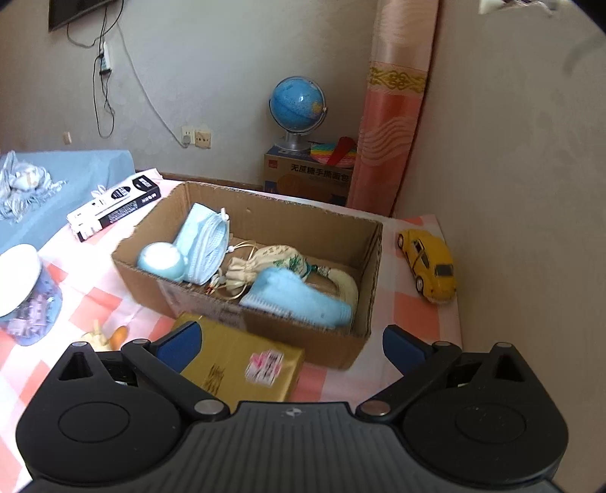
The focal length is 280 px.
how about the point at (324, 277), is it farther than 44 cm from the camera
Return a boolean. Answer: false
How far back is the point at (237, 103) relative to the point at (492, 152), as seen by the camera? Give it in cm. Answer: 82.9 cm
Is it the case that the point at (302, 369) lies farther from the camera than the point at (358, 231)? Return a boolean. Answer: false
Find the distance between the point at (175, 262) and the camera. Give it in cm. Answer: 23.5 cm
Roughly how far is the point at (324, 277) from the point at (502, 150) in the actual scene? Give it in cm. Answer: 25.1 cm
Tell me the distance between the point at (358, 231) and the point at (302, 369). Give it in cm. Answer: 14.6 cm
